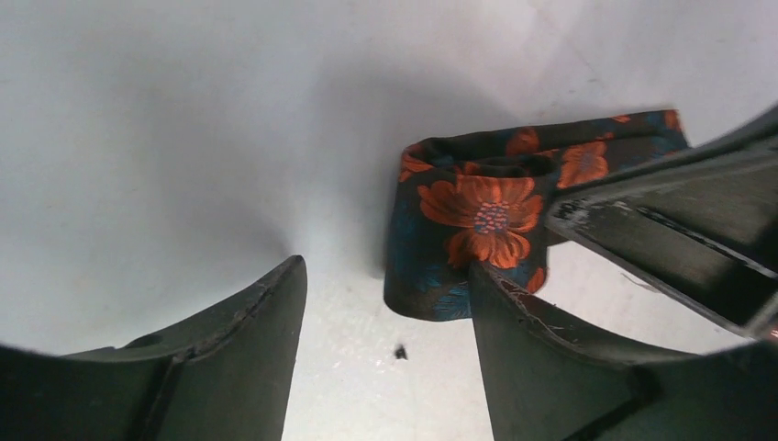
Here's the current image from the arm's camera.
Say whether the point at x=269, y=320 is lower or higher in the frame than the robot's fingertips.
Lower
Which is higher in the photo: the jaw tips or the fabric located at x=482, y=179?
The fabric located at x=482, y=179
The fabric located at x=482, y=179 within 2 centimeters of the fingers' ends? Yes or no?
No
